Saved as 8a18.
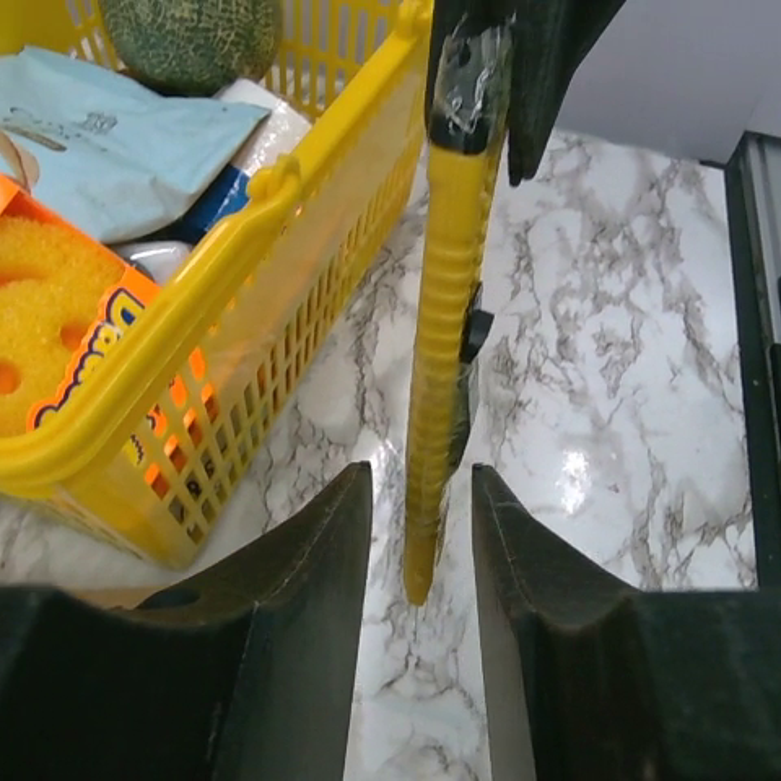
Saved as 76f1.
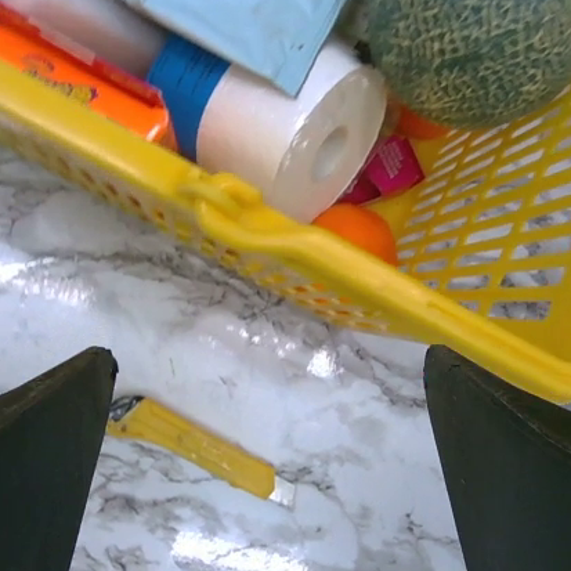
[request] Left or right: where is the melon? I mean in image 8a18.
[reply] Left.
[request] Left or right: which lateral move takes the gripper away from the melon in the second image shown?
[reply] Left.
